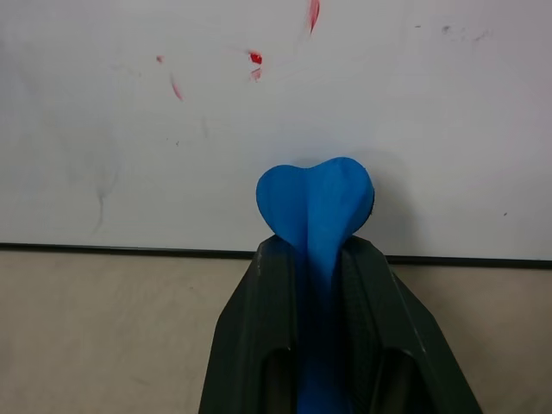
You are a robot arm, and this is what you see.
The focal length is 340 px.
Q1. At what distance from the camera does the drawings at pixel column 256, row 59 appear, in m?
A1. Around 0.091 metres

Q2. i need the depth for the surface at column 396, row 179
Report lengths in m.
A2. Around 0.108 metres

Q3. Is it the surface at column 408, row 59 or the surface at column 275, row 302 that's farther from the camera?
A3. The surface at column 408, row 59

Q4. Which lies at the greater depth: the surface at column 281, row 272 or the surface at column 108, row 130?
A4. The surface at column 108, row 130

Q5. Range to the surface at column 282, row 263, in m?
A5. Around 0.075 metres

